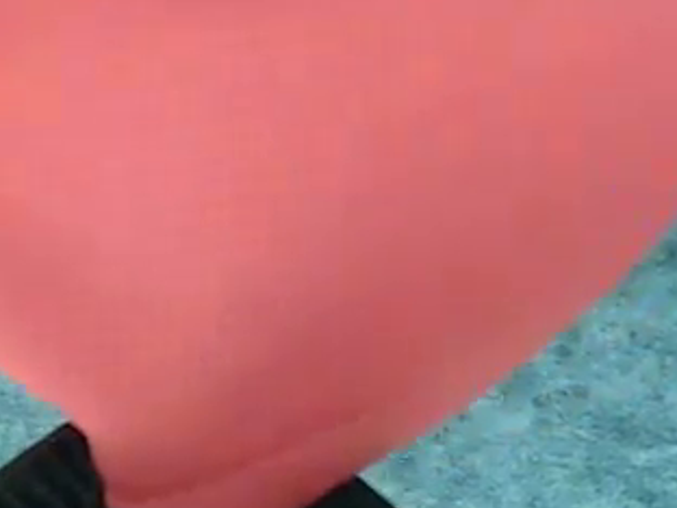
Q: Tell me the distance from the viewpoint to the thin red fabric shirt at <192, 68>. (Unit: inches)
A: 4.3 inches
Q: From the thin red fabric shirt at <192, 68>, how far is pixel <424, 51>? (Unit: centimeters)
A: 2.6 centimeters
